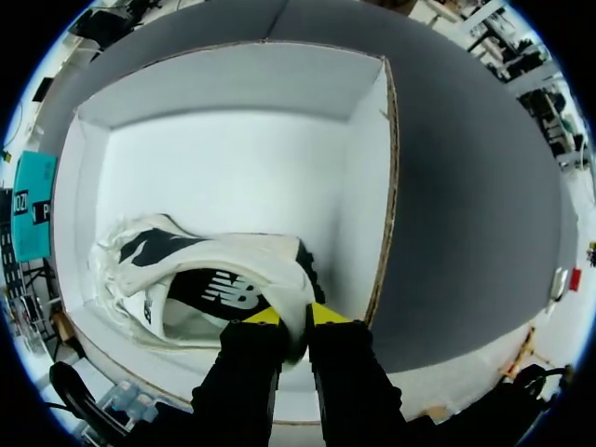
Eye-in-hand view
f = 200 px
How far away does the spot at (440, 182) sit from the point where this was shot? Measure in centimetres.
19.6 cm.
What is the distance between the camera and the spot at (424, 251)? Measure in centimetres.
20.0 cm.
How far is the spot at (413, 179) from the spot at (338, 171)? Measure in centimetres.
9.2 cm.
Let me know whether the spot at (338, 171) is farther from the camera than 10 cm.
Yep.
